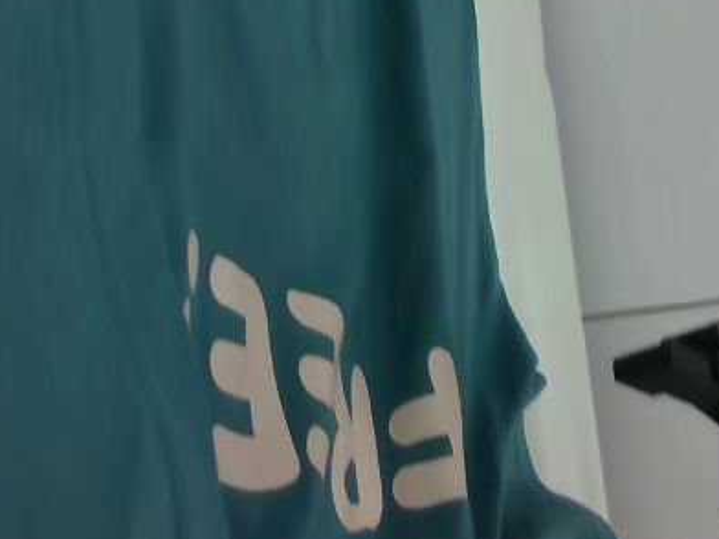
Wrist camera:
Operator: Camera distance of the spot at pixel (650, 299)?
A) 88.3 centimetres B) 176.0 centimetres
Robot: A
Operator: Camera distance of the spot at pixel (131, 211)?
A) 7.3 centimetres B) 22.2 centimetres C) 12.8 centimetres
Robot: B
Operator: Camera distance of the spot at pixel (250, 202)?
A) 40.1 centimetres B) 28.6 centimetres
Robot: B
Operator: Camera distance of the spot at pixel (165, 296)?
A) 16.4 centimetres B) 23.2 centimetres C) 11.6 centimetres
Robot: B
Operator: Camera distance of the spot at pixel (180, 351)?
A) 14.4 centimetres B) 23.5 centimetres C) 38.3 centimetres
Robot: B
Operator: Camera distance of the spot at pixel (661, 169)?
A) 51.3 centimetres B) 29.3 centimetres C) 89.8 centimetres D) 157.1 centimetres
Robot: C
